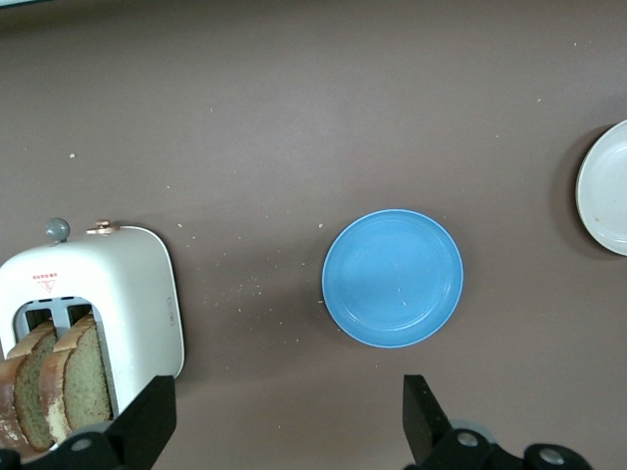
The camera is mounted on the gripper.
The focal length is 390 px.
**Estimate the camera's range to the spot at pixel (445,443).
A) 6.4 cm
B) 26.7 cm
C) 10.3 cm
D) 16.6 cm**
C) 10.3 cm

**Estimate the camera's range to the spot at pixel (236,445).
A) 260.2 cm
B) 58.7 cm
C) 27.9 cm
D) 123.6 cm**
B) 58.7 cm

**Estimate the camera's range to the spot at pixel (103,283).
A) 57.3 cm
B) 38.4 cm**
B) 38.4 cm

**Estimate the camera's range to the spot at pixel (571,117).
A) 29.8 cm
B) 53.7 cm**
B) 53.7 cm

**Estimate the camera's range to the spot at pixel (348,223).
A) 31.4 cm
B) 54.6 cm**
B) 54.6 cm

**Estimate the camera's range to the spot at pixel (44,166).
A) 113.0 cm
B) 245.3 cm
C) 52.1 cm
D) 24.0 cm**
C) 52.1 cm

